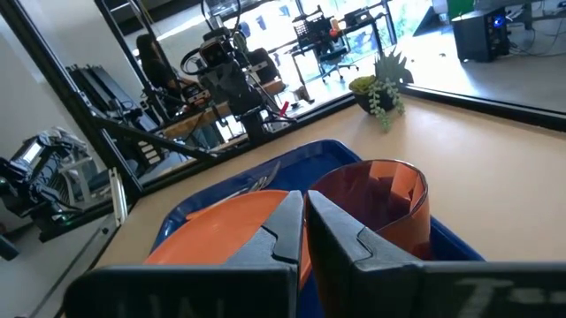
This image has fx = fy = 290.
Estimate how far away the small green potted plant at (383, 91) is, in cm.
62.0
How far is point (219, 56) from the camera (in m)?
0.544
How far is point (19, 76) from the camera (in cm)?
313.1
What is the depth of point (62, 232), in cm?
79.8
